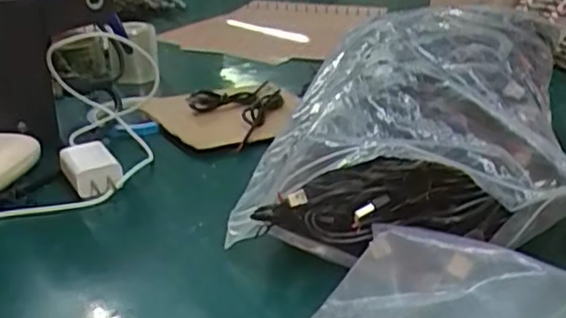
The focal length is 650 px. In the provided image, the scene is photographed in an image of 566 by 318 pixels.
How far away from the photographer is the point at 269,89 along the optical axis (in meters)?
0.73

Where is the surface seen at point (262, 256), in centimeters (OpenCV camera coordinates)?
(-1.4, 6.7, 44.6)

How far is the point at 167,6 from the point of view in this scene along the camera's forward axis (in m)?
1.22

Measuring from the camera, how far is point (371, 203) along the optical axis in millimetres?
409

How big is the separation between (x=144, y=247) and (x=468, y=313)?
227 millimetres

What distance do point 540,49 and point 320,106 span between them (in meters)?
0.20

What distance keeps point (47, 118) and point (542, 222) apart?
47.6 centimetres

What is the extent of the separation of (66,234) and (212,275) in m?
0.12

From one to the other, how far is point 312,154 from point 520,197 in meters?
0.13

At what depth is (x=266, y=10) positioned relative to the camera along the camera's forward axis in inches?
42.80

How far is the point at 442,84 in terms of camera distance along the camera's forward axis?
426 millimetres

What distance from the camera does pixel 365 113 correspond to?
43.3cm

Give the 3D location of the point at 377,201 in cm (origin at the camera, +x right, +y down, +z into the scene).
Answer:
(6.0, 2.7, 41.0)

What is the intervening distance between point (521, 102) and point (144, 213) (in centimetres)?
29.0

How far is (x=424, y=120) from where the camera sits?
1.399 feet

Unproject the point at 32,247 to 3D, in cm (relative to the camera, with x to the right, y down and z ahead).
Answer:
(-17.3, 6.1, 45.5)

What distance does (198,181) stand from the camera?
0.55 m

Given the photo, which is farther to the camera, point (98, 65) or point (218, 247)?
point (98, 65)

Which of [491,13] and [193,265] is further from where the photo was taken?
[491,13]

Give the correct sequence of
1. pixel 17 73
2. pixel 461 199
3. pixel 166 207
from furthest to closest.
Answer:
pixel 17 73
pixel 166 207
pixel 461 199

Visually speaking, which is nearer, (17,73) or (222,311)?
(222,311)

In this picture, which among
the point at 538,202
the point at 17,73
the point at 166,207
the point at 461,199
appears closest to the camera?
the point at 538,202

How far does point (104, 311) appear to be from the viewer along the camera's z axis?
384 millimetres
